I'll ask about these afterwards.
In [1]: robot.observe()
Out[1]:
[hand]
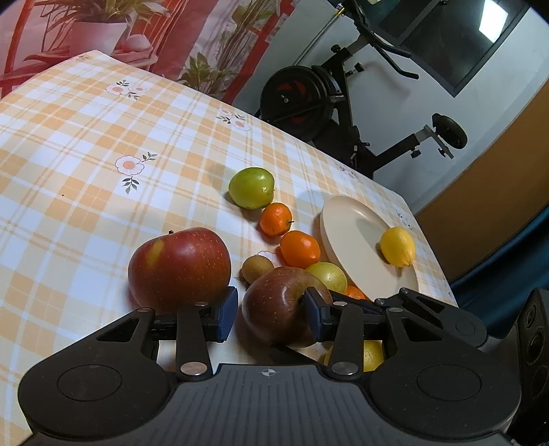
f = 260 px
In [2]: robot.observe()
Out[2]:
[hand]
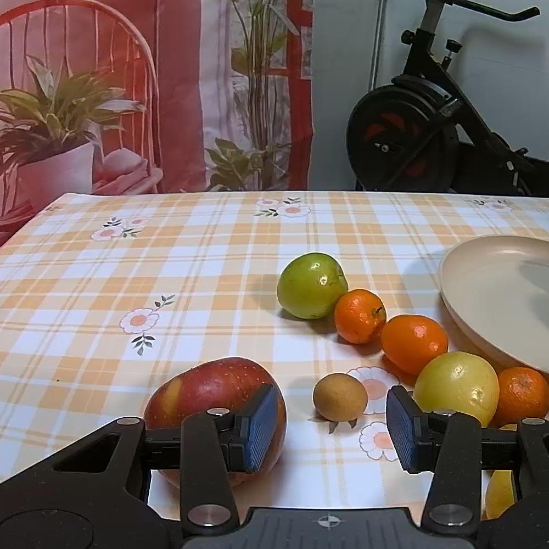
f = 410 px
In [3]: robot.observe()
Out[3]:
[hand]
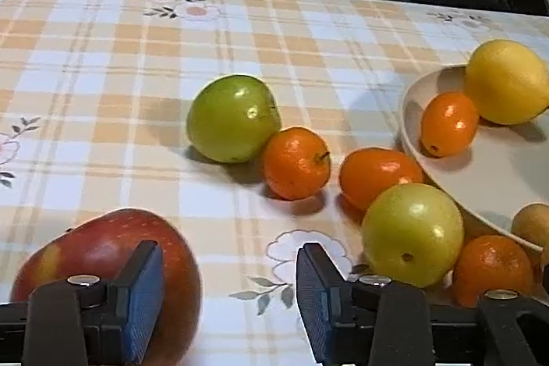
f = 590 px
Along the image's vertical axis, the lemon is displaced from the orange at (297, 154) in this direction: up.
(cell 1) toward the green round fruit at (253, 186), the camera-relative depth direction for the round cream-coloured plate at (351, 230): closer
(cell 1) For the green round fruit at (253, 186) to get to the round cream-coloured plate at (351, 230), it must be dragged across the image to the right.
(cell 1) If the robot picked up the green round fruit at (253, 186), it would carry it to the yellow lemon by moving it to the right in the frame.
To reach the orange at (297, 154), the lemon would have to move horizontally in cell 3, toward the left.
